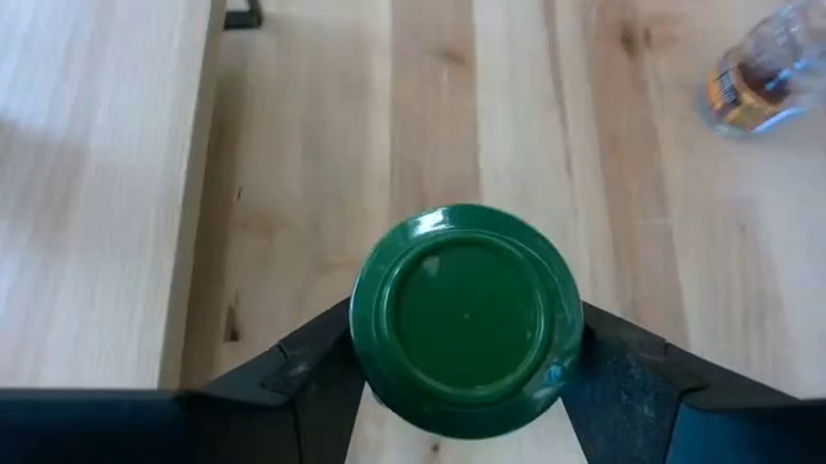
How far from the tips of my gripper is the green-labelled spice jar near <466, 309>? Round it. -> The green-labelled spice jar near <466, 309> is 3 cm away.
